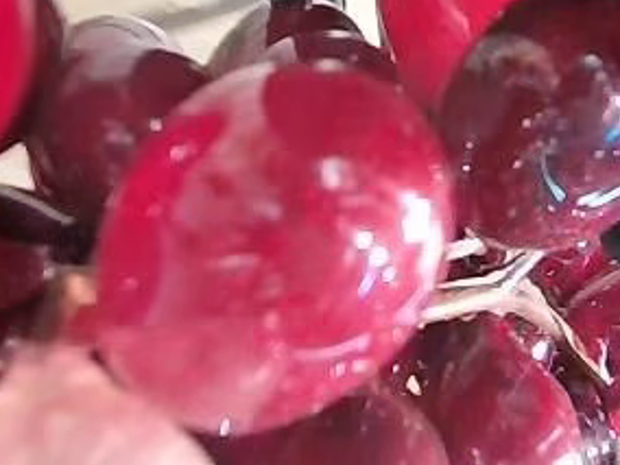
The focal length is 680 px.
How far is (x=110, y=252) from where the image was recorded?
0.077 m

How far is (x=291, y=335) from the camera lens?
0.067m

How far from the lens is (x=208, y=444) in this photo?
0.081 metres

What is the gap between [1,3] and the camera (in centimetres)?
8.0

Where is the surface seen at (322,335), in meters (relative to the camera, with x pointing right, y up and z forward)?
(0.001, -0.010, 0.067)

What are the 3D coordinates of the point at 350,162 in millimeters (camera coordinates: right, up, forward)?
(4, 7, 65)

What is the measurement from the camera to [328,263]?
65mm

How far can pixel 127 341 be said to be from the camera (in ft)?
0.245

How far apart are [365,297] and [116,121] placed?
4.0cm

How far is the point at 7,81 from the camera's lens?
0.278 ft

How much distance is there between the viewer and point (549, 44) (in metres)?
0.066

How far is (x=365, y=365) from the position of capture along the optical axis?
0.235ft

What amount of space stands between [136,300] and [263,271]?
0.047 feet

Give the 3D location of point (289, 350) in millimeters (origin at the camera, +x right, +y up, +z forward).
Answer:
(-2, -11, 68)
